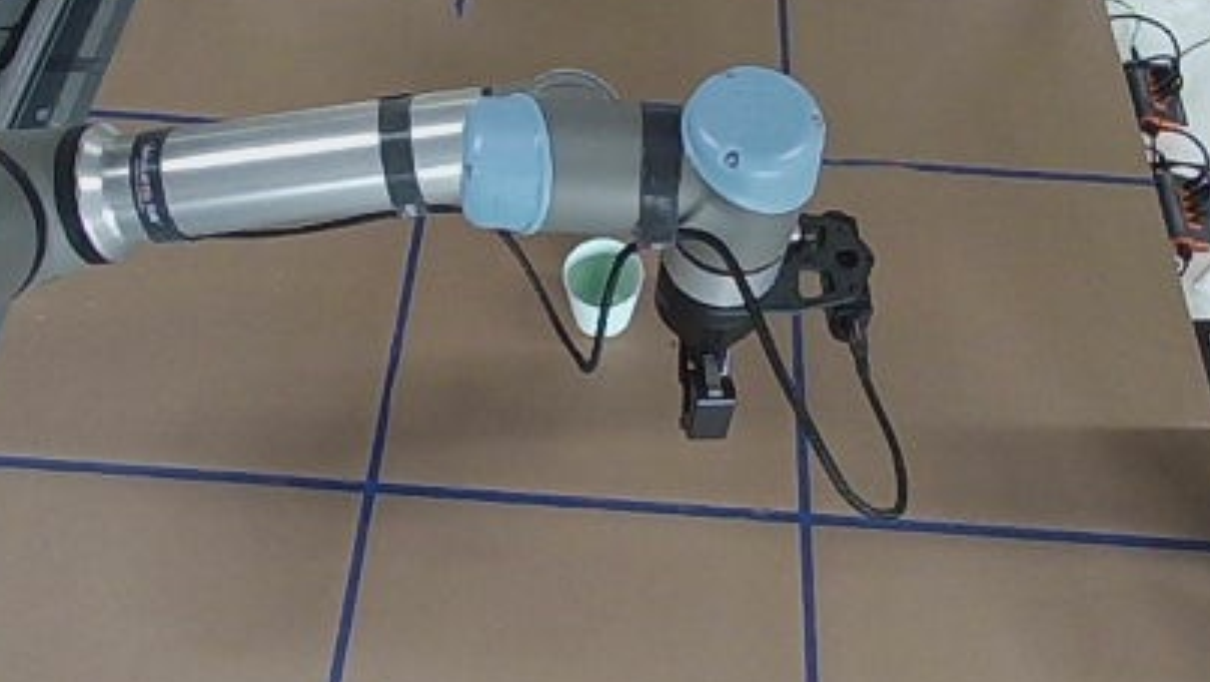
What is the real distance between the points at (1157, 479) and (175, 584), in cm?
89.5
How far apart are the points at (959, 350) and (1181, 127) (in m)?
0.52
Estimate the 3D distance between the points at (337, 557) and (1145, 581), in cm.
71.2
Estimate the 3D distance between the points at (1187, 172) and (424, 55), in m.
0.90
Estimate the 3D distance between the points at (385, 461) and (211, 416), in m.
0.18
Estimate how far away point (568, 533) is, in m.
1.00
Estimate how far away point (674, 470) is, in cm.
103.2
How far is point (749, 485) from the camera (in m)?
1.02
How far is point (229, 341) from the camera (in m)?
1.11
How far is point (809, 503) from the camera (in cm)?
101.0
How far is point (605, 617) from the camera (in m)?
0.96
